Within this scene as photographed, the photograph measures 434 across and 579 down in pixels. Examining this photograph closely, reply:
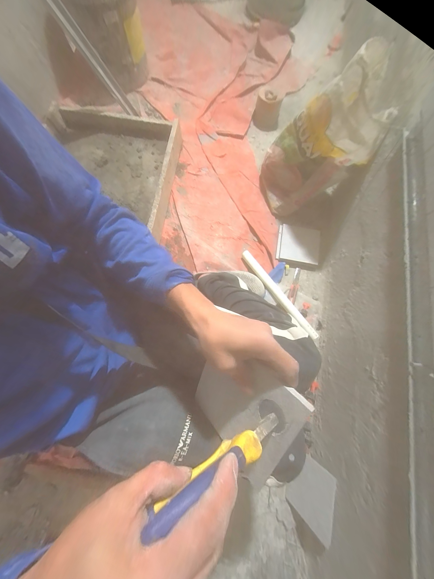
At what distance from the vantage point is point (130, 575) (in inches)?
4.10

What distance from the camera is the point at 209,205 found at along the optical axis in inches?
33.53

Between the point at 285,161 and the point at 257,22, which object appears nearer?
the point at 285,161

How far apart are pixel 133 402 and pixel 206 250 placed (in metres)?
0.57

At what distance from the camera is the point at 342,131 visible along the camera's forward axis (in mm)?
538

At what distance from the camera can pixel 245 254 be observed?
0.78m

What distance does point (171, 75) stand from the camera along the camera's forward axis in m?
1.03

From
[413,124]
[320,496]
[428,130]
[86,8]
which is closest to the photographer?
[428,130]

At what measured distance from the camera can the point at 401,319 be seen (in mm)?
414

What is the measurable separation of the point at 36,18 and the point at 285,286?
141.6 cm

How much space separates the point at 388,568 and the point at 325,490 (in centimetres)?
18.3

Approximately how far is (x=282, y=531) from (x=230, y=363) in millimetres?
783

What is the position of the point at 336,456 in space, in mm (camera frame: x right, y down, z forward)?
(326, 454, 535)

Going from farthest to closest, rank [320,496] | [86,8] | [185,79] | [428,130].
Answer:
[185,79] → [86,8] → [320,496] → [428,130]

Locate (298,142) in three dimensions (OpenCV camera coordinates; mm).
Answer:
(266, -482, 645)

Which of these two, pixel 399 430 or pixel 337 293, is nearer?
pixel 399 430

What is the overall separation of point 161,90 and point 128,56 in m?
0.18

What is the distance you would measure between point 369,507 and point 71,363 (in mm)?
636

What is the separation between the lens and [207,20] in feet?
3.63

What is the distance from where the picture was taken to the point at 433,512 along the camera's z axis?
30.5 centimetres

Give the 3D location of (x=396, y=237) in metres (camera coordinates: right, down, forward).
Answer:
(0.423, -0.123, 0.464)

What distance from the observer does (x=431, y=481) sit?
31.4 cm

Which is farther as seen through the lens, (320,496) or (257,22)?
(257,22)
